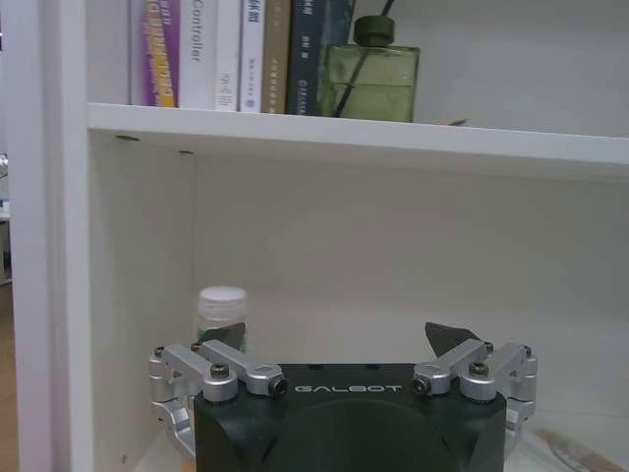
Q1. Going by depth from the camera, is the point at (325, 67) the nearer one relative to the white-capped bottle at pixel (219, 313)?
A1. nope

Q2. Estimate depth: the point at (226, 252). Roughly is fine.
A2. 53 centimeters

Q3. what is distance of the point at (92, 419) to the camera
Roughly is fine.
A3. 31 centimeters

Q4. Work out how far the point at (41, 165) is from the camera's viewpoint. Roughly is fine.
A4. 52 centimeters

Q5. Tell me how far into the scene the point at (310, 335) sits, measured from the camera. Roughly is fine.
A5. 55 centimeters

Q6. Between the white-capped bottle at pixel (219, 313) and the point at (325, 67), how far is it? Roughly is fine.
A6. 25 centimeters

